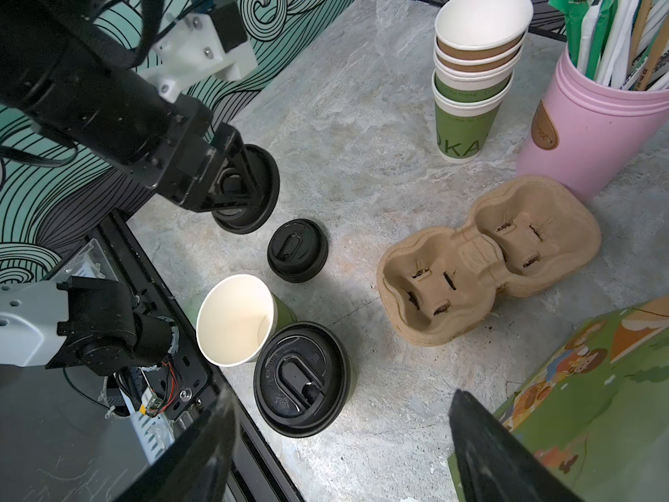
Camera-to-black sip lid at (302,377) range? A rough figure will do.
24 cm from the camera.
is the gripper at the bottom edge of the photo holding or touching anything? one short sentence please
no, its fingers are open and empty.
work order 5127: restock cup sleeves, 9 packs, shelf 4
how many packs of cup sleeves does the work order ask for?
9 packs
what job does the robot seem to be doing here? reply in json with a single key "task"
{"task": "putting lids on takeaway cups and packing the drinks"}
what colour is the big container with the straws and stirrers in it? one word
pink
